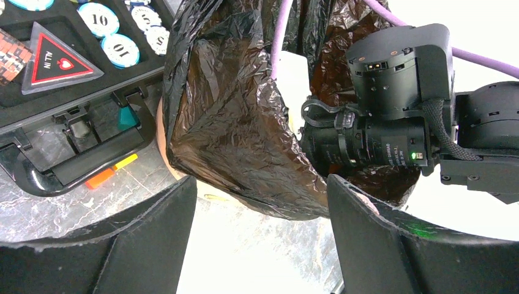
gripper advance to level with the black trash bag at 233,146: 0.03m
end effector lateral offset to the black trash bag at 233,146: left by 0.02m
